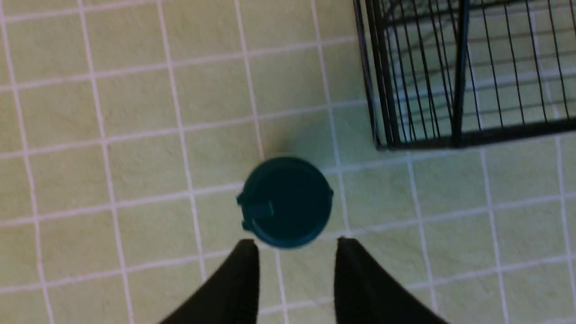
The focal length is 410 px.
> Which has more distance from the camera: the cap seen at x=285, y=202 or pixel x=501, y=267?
Pixel x=501, y=267
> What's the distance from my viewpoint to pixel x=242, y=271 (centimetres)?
9.4 cm
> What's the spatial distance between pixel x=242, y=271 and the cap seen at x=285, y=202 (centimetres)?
6.8 cm
